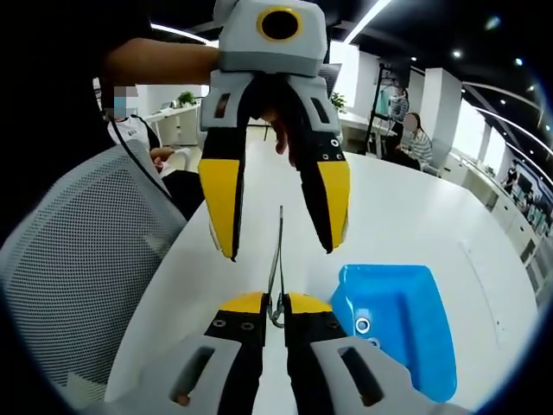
> quick q: pixel (363, 299) farther from cam than pixel (341, 202)? Yes or no?
Yes.
> quick q: pixel (288, 276) farther from cam than pixel (421, 151)? Yes or no?
No.
> quick q: pixel (142, 194) farther from cam than pixel (390, 92)? Yes or no?
No.
> How far off is pixel (399, 191) from whoever took this picture? Round it.
Pixel (399, 191) sits about 42 cm away.
> Between pixel (421, 151) and pixel (399, 191), how far is it? Round it.
~177 cm
> Length of the straight line joining pixel (142, 194) and pixel (341, 202)? Round it.
The distance is about 25 cm.
> How much is the distance from pixel (363, 299) to pixel (288, 276)? Round it.
Estimated: 10 cm.
